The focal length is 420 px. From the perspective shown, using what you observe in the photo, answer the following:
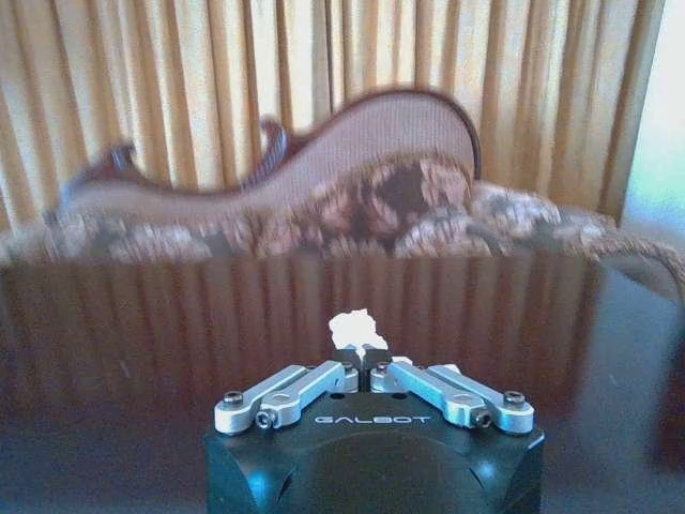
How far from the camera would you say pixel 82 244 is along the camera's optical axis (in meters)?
1.369

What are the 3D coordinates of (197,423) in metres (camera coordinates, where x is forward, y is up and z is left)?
(0.232, -0.091, 0.078)

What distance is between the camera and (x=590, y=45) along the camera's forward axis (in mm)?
2042

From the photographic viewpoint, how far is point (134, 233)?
1422 mm

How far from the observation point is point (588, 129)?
2157 mm

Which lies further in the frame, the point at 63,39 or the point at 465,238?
the point at 63,39

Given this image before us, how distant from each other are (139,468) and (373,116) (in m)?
1.506

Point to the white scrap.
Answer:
[358, 324]

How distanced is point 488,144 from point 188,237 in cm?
154.8

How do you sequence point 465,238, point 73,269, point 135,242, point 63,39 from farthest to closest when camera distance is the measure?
point 63,39
point 135,242
point 465,238
point 73,269

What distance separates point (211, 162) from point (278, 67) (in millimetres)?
562

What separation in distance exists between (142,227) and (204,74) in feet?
3.056

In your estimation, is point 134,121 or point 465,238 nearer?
point 465,238

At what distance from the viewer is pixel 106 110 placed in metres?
2.033

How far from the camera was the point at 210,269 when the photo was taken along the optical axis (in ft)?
1.480

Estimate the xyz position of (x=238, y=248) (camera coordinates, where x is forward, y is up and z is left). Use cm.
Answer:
(142.9, 3.5, 34.1)

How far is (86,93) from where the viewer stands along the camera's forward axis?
6.554 feet

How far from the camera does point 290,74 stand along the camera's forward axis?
1972mm
